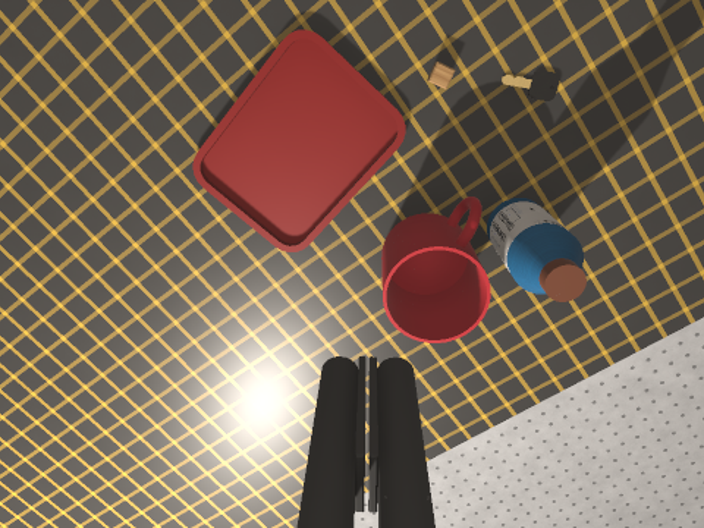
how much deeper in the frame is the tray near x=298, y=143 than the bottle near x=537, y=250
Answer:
8.3 cm more distance.
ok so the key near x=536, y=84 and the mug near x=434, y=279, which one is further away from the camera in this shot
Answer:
That would be the mug.
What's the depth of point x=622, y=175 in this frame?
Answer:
It's roughly 47.0 cm from the lens.
